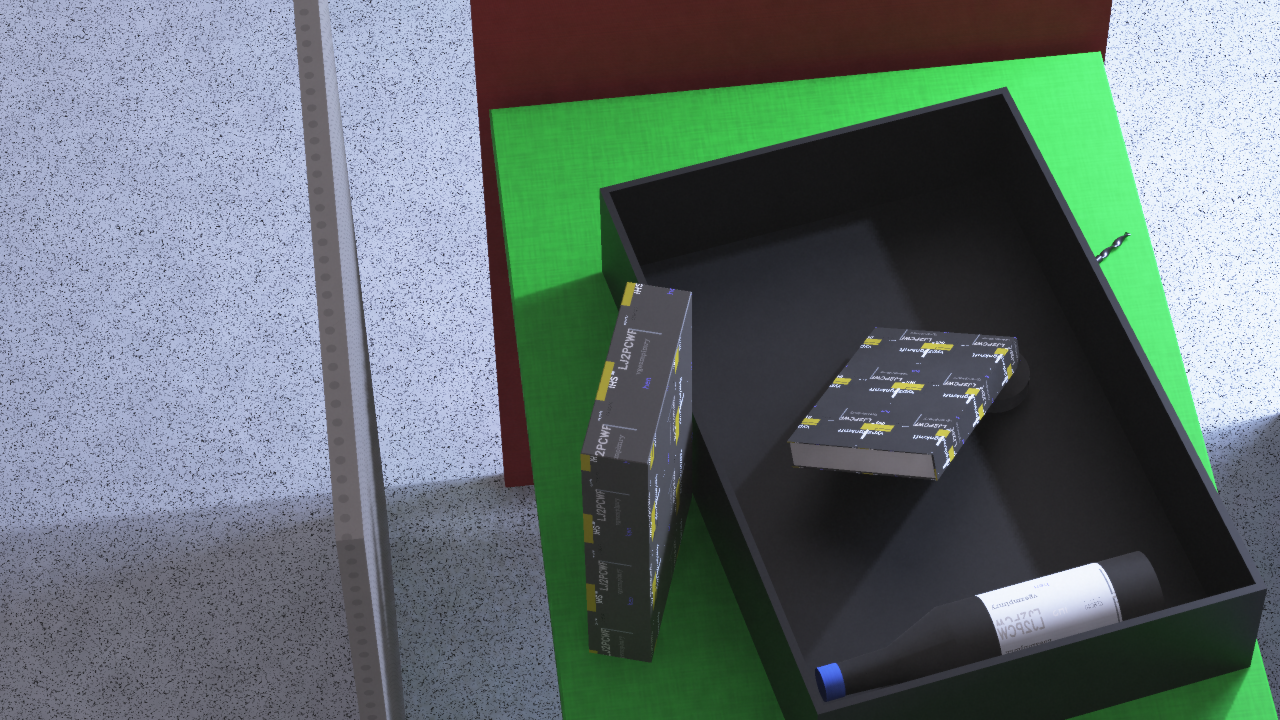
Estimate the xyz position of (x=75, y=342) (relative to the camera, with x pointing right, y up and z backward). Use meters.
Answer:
(-0.655, 0.020, -4.202)

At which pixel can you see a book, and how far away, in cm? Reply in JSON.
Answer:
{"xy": [905, 403], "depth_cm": 320.3}

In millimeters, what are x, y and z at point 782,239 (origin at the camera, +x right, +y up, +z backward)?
(135, 114, -3434)

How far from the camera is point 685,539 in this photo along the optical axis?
10.578ft

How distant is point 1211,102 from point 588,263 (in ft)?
4.123

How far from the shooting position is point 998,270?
3.407 meters

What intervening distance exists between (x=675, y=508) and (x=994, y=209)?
515 mm

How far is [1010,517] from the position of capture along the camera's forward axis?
3.231 metres

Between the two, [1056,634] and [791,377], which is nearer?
[1056,634]

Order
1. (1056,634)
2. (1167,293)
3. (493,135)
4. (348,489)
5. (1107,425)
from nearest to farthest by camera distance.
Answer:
1. (348,489)
2. (1056,634)
3. (1107,425)
4. (493,135)
5. (1167,293)

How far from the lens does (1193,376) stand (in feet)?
13.616

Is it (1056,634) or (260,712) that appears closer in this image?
(1056,634)

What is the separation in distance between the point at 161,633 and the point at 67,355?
412 mm

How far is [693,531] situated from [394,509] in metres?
0.880

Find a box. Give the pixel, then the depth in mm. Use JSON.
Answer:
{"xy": [638, 471], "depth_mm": 2925}

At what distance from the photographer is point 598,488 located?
2.955 m

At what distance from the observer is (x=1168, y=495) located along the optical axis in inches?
126.35

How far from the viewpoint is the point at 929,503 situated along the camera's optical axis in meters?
3.241

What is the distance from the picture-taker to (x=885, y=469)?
3.153 meters
